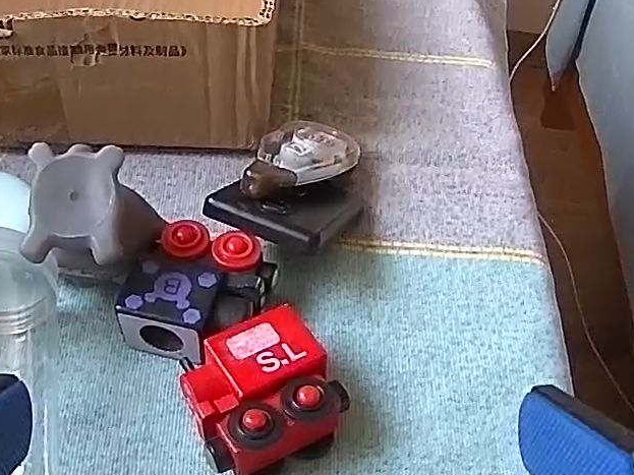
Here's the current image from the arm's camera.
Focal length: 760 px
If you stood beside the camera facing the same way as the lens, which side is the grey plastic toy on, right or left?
Left.
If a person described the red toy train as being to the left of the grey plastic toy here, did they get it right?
No.
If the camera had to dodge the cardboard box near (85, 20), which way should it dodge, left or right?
Right.
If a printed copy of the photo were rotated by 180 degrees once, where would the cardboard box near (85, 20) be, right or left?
Right.
